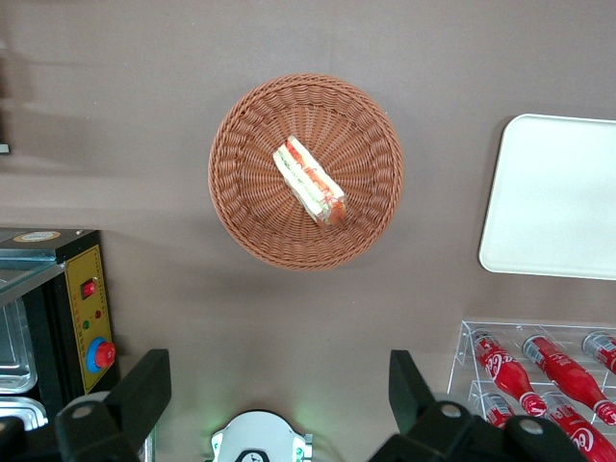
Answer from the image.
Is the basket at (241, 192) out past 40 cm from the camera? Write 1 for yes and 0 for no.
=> 1
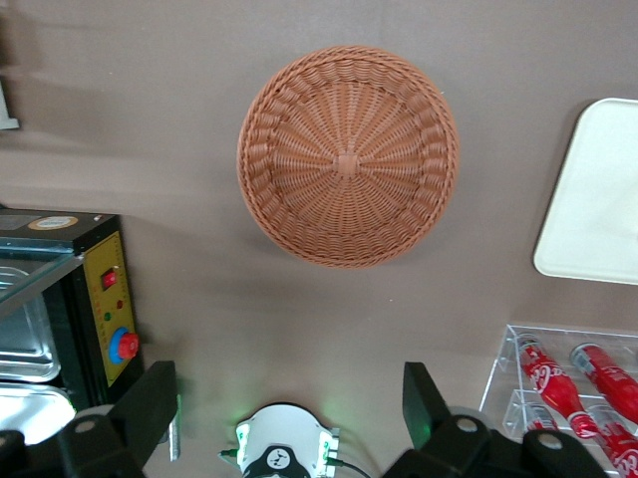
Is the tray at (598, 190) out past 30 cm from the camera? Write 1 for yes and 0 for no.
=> 1
